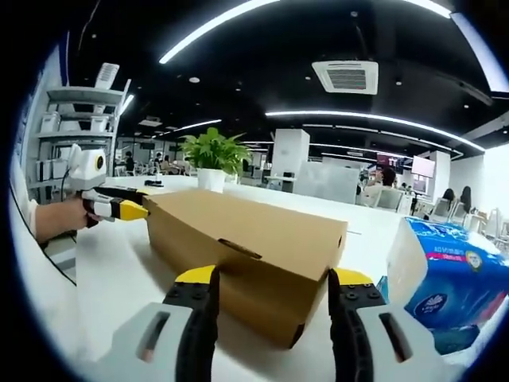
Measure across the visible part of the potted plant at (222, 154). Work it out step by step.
Physical span ≈ 27.2 cm
Opposite edges: (195, 167), (244, 145)
Span in pixels = √((244 - 195)² + (167 - 145)²) = 54 px
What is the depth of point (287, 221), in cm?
16.7
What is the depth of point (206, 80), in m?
2.644
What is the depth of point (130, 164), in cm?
365.2
